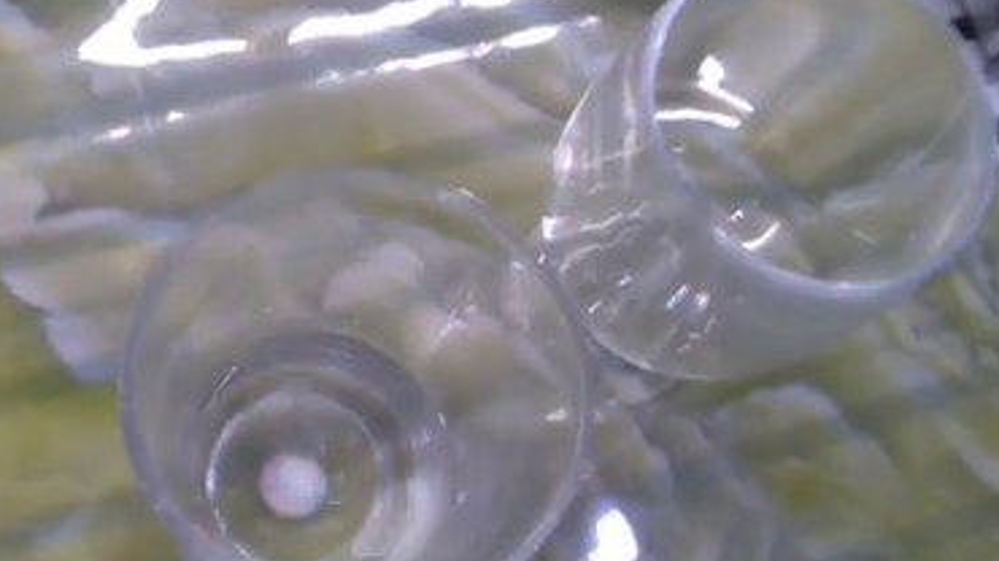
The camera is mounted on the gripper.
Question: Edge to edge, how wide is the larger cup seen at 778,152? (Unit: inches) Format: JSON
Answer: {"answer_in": 4.1}

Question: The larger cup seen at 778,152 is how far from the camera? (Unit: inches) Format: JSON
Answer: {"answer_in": 13.4}

